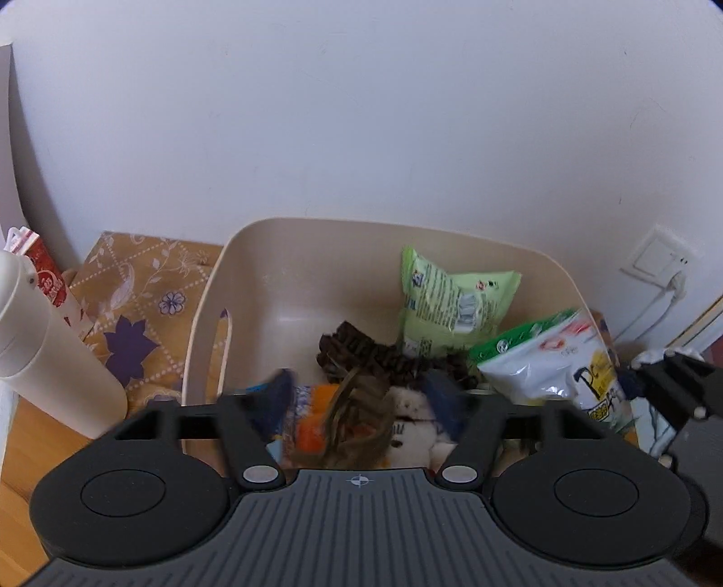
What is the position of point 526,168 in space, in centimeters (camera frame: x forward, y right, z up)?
(24.9, 14.1, 11.4)

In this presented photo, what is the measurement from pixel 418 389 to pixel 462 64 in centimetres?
23.2

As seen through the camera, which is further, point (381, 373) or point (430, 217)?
point (430, 217)

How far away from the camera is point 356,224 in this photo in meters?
0.222

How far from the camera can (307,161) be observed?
0.826 ft

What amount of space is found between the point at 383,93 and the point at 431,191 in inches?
3.86

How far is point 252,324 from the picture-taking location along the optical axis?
0.861 ft

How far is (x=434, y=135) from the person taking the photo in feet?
0.758

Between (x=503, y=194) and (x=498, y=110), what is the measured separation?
83mm

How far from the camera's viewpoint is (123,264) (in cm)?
30.1

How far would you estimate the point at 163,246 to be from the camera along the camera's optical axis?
0.327m

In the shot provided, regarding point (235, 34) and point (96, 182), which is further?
point (96, 182)

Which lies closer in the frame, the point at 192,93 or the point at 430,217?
the point at 192,93

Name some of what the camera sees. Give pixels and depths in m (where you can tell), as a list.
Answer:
- beige bin (253, 253): 0.226 m
- orange pack (316, 420)

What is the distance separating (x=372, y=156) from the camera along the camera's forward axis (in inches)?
9.71

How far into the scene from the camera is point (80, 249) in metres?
0.328

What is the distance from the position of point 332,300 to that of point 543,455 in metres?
0.239

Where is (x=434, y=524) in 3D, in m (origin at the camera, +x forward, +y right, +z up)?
(0.047, 0.012, -0.038)
